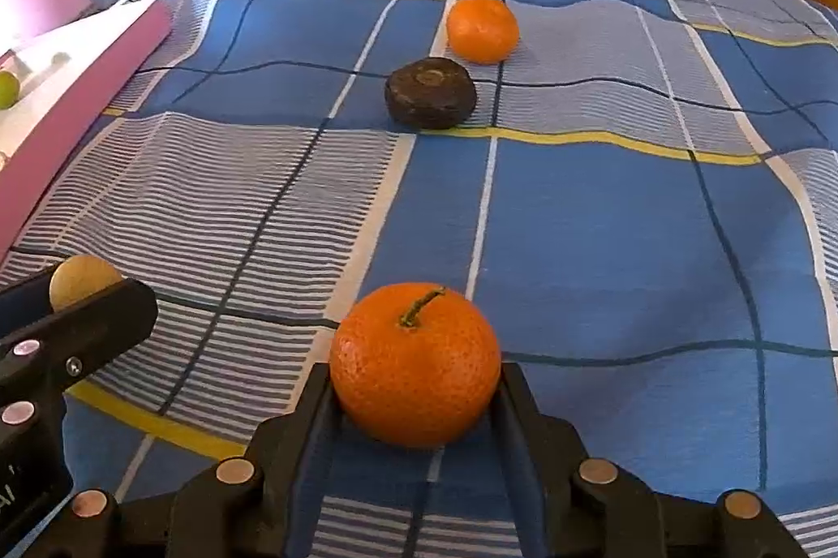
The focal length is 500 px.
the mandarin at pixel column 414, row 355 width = 4 centimeters
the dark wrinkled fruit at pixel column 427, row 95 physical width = 4 centimeters
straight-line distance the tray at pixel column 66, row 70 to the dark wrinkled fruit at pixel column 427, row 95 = 30 centimeters
